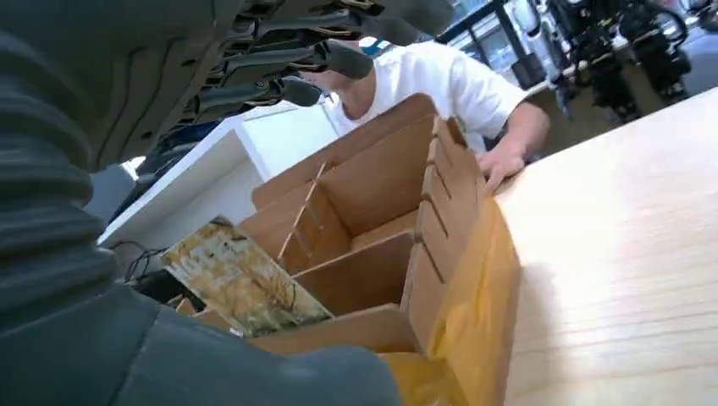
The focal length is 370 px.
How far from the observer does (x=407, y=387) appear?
0.426 feet

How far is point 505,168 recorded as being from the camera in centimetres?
48.2

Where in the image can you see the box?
[381, 221]

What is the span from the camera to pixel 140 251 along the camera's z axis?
0.915 meters

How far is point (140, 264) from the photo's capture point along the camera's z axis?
92.5 centimetres

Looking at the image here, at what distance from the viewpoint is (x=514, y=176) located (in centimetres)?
48.9
